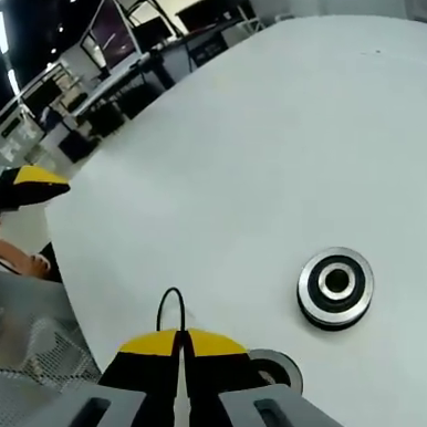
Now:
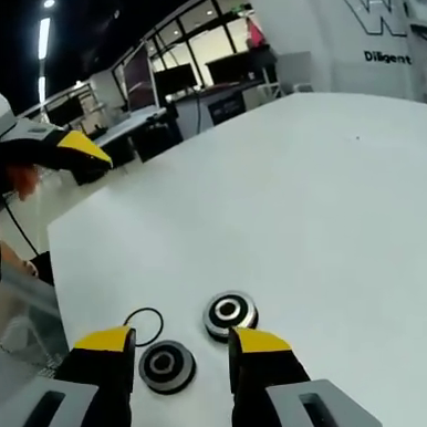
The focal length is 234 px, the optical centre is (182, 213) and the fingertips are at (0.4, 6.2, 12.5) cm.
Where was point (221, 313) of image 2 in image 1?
[328, 287]
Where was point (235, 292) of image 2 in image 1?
[337, 252]
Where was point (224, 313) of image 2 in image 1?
[332, 287]
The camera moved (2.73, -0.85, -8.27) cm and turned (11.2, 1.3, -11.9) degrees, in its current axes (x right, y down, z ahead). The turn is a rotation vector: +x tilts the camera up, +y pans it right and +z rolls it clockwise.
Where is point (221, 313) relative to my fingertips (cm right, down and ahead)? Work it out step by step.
Same point in image 1: (328, 287)
Lens distortion: too large to triangulate
Depth ≈ 16.5 cm
Right of the camera ≈ 3.0 cm
Down from the camera ≈ 7.6 cm
From the fingertips = (right, down, depth) - fingertips = (3.0, 7.6, 16.5) - (0.4, 6.2, 12.5) = (2.6, 1.4, 4.0) cm
Between the fingers? no
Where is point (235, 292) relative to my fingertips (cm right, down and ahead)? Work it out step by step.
Same point in image 1: (337, 252)
Lens distortion: too large to triangulate
Depth ≈ 17.9 cm
Right of the camera ≈ 4.3 cm
Down from the camera ≈ 6.4 cm
From the fingertips = (right, down, depth) - fingertips = (4.3, 6.4, 17.9) - (0.4, 6.2, 12.5) = (3.9, 0.2, 5.4) cm
Between the fingers? no
